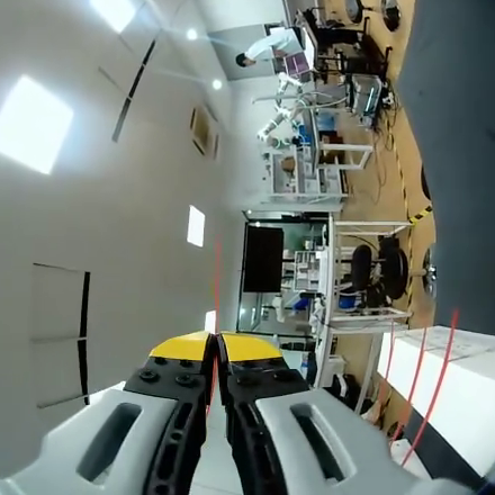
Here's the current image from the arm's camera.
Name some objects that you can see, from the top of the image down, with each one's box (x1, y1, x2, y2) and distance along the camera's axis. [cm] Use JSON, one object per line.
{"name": "white metal workbench", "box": [302, 109, 375, 170], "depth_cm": 261.2}
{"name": "white metal workbench", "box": [314, 215, 412, 413], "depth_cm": 146.9}
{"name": "black monitor", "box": [242, 226, 284, 292], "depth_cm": 215.8}
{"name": "black office chair", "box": [351, 237, 410, 307], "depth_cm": 126.9}

